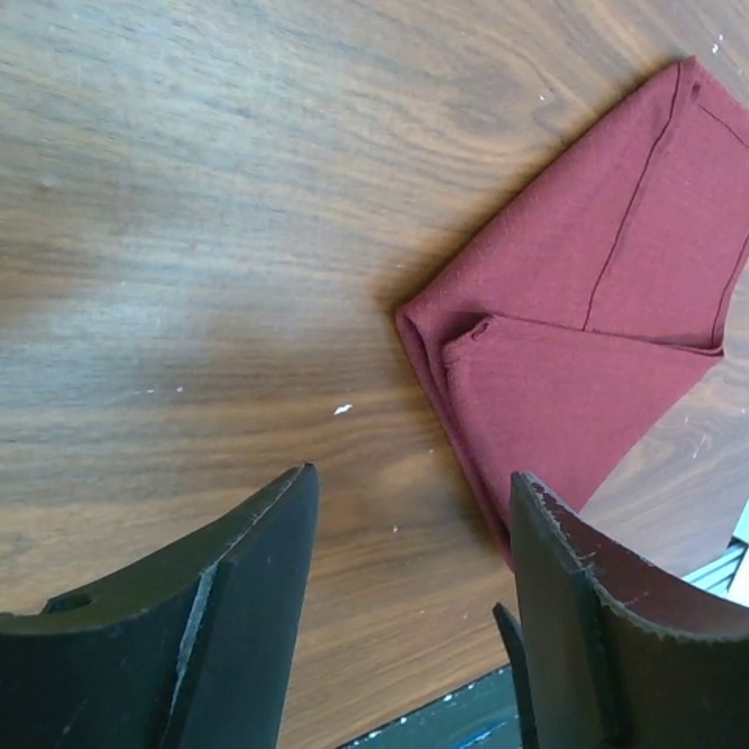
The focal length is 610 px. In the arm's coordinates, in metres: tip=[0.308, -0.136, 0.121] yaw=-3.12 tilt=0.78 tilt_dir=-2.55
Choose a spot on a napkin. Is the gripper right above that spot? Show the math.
Napkin: pixel (592, 328)
Spot straight below the gripper: (230, 344)
Offset right in the picture ≈ 0.221 m
Offset up in the picture ≈ -0.048 m (measured in the arm's xy plane; from this camera angle, the point appears above the landing spot)
Picture right, in the arm's axes = (cos(yaw), sin(yaw)) = (cos(-3.12), sin(-3.12)) = (-1.000, -0.022)
Picture up, in the arm's axes = (-sin(yaw), cos(yaw)) = (0.022, -1.000)
Move = offset right × picture right + offset up × picture up = 0.221 × (-1.000, -0.022) + (-0.048) × (0.022, -1.000) = (-0.222, 0.043) m
Goal = tip + move = (0.308, -0.136) + (-0.222, 0.043) = (0.086, -0.093) m
Length of the move = √((-0.222)² + 0.043²) = 0.226 m
Lined up (within 0.02 m)? 0.226 ≥ 0.02, so no
